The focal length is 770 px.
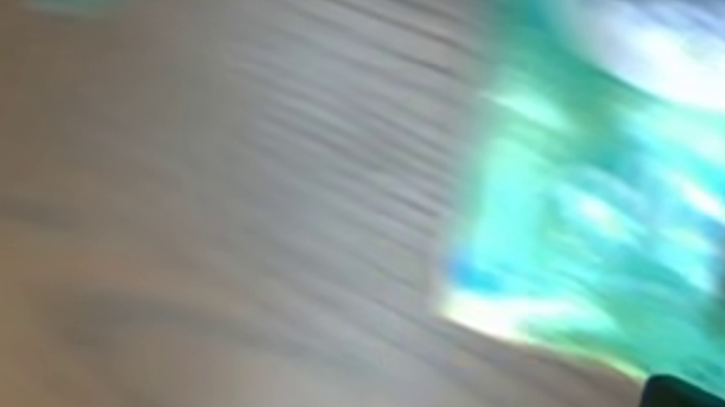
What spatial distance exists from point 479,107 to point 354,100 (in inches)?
0.91

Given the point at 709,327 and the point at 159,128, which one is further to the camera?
the point at 159,128

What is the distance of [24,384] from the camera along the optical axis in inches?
9.83

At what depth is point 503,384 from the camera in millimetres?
174

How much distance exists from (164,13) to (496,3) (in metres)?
0.065

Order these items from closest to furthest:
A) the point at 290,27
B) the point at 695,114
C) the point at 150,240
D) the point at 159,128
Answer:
the point at 695,114
the point at 290,27
the point at 159,128
the point at 150,240

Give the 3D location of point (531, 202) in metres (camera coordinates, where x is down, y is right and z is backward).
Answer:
(0.000, 0.023, -0.115)

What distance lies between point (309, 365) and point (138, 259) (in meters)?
0.051

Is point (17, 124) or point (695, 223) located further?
point (17, 124)

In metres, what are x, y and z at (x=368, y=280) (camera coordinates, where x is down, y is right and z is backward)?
(0.017, 0.001, -0.171)

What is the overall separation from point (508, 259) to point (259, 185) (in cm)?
6.4

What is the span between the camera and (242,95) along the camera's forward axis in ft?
0.511

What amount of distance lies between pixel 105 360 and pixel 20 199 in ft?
0.189

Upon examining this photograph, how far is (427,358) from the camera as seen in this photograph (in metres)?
0.177

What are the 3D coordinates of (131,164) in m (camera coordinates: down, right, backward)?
(-0.009, -0.055, -0.176)

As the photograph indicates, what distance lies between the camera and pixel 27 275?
0.216m

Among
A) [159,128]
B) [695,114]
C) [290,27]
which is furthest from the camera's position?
[159,128]

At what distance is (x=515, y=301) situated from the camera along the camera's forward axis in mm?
125

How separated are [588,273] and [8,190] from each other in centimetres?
15.2

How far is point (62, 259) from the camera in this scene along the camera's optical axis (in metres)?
0.205

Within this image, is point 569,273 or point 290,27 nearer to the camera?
point 569,273

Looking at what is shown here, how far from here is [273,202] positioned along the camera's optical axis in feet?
0.551

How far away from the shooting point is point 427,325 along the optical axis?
0.565 ft
